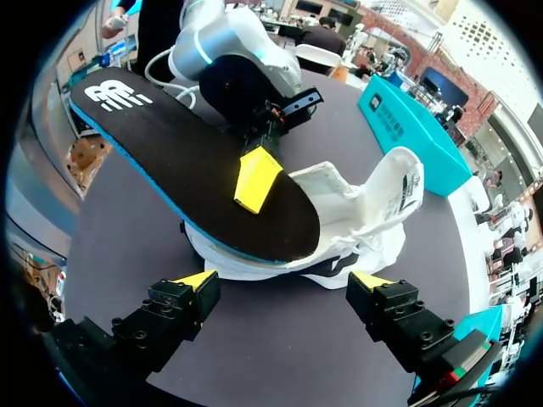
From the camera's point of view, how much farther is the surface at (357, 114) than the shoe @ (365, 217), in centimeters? 32.4 cm
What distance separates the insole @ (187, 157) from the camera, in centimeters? 8.5 cm
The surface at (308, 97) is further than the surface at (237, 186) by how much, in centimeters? 2.5 cm
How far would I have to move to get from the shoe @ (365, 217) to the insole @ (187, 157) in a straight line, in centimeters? 15.9 cm
